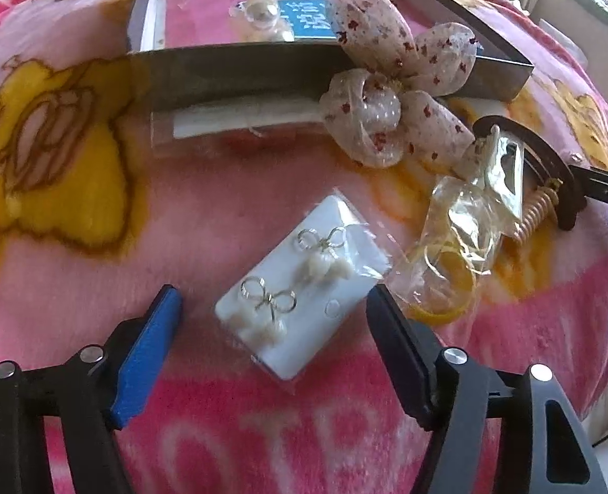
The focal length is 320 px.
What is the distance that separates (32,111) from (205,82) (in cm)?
11.9

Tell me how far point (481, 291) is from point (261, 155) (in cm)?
12.7

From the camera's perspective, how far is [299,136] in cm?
15.3

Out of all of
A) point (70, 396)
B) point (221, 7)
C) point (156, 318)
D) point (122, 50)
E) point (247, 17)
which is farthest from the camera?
point (221, 7)

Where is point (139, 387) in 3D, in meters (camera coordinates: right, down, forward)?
(-0.042, 0.039, 0.072)

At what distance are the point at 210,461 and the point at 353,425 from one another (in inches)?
2.17

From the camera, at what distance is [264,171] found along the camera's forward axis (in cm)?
14.2

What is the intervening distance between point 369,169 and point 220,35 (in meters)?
0.147

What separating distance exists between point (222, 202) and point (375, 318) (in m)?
0.077

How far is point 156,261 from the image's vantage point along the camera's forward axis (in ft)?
0.380

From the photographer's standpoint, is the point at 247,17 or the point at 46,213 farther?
the point at 247,17

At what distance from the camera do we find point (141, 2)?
15.1 cm

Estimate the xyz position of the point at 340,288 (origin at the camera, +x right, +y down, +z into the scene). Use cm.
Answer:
(1.3, 1.5, 11.7)

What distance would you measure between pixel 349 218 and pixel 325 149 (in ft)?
0.149

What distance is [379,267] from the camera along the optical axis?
0.124 m

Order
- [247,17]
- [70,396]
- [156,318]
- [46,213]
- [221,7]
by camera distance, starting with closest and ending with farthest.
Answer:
[70,396] → [156,318] → [46,213] → [247,17] → [221,7]

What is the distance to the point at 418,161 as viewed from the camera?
163 millimetres

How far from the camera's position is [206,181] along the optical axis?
0.134 metres

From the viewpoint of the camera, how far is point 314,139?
154mm

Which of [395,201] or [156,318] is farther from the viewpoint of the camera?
[395,201]

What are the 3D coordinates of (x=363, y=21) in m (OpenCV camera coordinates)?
(0.028, -0.094, 0.112)

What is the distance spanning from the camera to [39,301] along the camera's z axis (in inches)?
3.82
